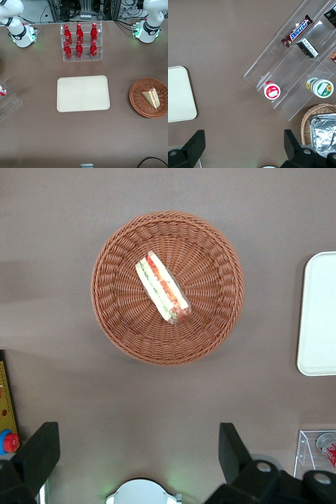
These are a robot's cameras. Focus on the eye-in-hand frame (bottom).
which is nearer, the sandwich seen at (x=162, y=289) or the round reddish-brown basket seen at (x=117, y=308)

sandwich

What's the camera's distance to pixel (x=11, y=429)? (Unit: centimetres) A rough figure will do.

63

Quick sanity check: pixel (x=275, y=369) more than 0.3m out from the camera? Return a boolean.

true

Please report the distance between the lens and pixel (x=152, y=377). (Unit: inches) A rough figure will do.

25

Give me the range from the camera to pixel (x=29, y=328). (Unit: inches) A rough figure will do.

24

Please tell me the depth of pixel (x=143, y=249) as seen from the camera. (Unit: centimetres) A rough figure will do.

54

